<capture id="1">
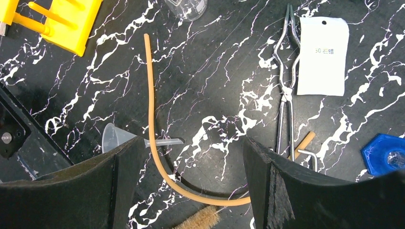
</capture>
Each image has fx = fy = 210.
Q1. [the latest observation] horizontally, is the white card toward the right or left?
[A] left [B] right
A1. B

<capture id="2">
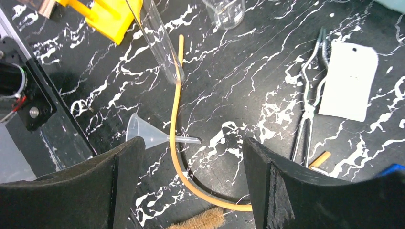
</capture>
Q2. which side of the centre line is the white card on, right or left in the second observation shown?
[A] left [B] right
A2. B

